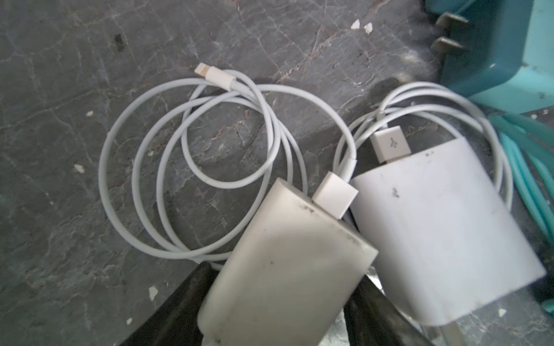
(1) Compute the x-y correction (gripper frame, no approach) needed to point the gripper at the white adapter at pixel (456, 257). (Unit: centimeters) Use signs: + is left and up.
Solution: -6.3, +3.0
